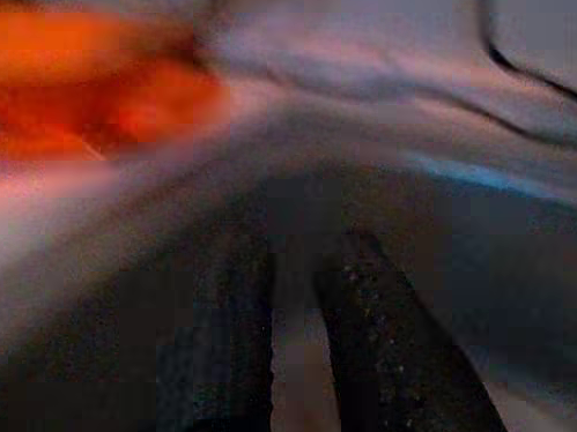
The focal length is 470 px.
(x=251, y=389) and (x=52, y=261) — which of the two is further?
(x=52, y=261)

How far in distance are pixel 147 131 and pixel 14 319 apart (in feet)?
0.531

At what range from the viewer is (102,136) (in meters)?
0.285

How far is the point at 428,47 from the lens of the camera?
366 millimetres

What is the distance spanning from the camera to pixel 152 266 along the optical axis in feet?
0.725

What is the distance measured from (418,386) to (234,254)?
0.124 ft

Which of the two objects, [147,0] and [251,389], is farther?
[147,0]

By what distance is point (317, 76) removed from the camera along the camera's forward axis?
0.412m

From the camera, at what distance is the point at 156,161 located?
0.906 feet

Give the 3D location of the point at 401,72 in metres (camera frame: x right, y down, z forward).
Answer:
(0.093, -0.119, 0.381)

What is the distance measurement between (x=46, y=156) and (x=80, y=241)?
0.288 ft

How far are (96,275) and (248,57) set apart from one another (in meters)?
0.299

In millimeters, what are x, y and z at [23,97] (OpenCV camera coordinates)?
(-151, -68, 253)

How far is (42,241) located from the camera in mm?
203

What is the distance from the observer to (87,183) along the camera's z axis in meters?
0.249

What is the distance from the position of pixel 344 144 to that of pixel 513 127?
0.130 m

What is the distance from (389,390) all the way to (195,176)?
224 millimetres

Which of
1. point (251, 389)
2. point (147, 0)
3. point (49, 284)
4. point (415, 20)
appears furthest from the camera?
point (147, 0)

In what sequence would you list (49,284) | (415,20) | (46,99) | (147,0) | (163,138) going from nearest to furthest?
(49,284) → (46,99) → (163,138) → (415,20) → (147,0)

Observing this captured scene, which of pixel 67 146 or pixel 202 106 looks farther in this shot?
pixel 202 106

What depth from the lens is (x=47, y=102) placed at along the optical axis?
0.263 metres

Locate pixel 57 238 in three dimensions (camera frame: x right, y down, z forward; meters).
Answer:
(-0.106, 0.010, 0.205)

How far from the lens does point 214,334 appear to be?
0.065 meters
